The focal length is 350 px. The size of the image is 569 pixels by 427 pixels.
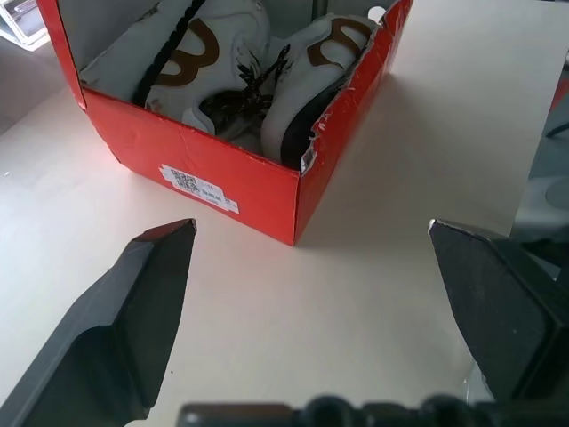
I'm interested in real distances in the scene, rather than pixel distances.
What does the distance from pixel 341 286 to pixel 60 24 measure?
0.222 meters

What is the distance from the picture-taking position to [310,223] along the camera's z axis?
26.0 cm

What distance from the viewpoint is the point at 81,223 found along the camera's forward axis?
266mm

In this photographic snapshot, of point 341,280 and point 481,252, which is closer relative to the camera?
point 481,252

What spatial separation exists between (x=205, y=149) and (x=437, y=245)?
13.7cm

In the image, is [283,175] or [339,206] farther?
[339,206]

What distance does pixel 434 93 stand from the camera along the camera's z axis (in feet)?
1.068

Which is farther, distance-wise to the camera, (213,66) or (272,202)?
(213,66)

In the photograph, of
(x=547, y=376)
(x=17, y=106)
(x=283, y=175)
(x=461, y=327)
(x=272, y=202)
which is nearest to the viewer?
(x=547, y=376)

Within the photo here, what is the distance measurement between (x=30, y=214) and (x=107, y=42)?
0.476ft

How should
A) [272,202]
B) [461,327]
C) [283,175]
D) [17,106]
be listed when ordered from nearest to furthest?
[461,327]
[283,175]
[272,202]
[17,106]

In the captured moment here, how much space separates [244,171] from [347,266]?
0.103 m

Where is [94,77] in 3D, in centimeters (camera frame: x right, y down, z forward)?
(-12.6, -9.0, 23.2)

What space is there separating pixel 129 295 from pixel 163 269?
1.4 cm

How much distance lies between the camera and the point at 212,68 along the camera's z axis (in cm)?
25.5

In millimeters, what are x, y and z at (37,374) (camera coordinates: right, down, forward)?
(-39, 26, 55)

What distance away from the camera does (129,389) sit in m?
0.068

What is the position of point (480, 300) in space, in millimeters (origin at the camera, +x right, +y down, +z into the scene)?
(44, 19, 78)

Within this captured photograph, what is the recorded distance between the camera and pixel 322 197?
10.62 inches

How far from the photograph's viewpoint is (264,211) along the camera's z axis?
0.736 feet

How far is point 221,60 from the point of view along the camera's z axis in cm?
26.0

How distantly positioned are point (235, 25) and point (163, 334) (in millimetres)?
268

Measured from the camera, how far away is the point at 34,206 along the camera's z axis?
0.273 m
